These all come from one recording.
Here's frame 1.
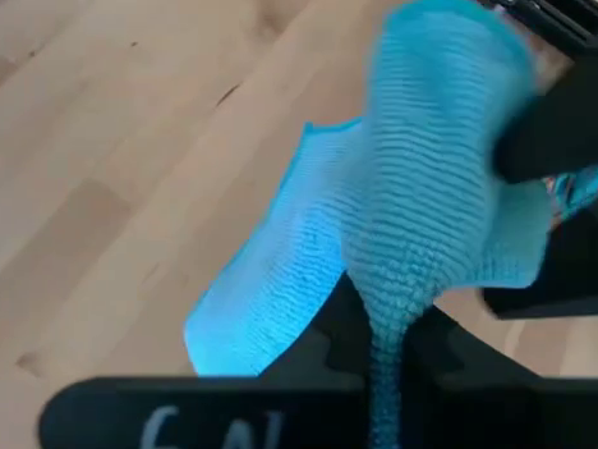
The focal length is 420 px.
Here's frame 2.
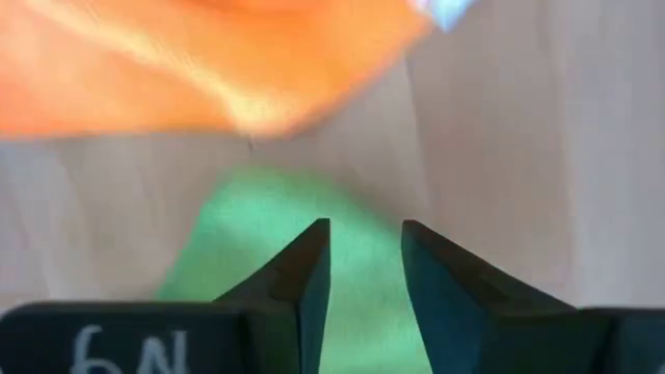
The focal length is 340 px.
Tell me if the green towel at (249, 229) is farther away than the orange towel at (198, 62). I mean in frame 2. yes
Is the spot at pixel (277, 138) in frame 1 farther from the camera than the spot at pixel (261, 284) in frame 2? yes
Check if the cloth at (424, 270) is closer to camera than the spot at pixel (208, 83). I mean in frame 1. yes
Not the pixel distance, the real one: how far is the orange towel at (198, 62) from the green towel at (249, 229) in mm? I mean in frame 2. 76
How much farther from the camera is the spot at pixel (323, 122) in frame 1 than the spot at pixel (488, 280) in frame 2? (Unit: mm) 309
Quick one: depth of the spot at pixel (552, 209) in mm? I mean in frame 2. 126
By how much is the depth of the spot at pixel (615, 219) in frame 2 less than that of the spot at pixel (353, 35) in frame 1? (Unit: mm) 289
